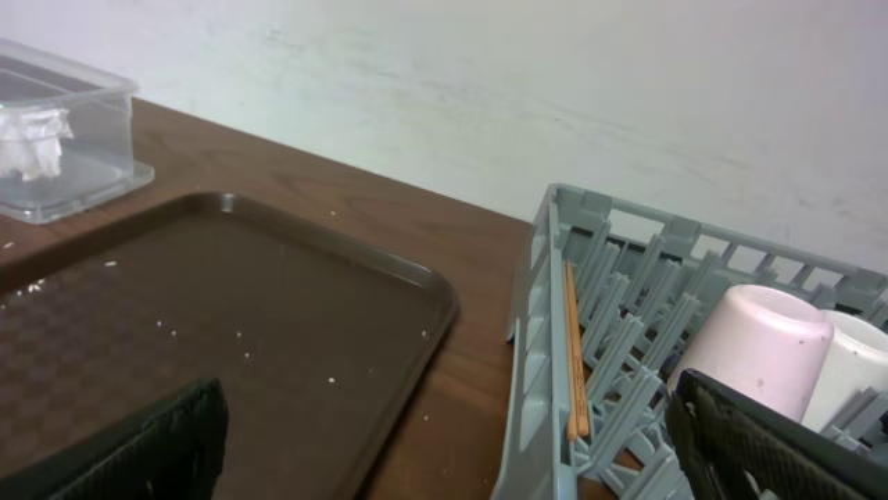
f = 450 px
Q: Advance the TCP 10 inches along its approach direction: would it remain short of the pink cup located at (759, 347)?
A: No
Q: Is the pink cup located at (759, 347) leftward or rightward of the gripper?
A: Right
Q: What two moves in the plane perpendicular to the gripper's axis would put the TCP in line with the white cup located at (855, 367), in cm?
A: Right by 27.3 centimeters; down by 12.3 centimeters
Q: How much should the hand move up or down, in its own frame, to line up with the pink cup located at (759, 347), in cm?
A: Down by 8.8 centimeters
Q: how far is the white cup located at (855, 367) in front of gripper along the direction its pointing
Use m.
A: 0.165 meters
